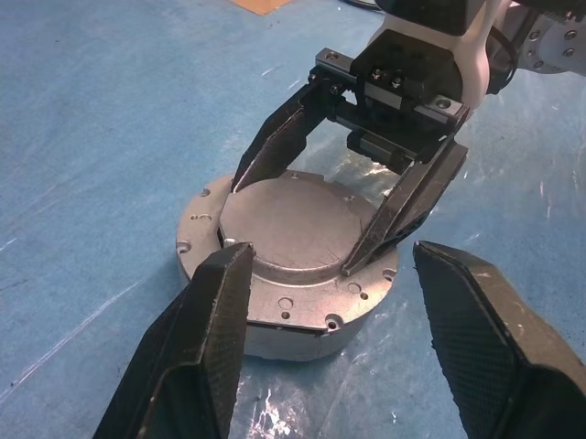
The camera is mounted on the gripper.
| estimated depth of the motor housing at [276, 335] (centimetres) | 12.8 |
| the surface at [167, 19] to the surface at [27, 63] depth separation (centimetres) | 7.8 |
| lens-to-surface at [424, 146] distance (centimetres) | 15.0 |
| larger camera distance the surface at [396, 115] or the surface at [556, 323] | surface at [556, 323] |
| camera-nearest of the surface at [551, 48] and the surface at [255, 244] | surface at [255, 244] |
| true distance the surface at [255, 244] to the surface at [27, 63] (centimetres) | 24.8 |
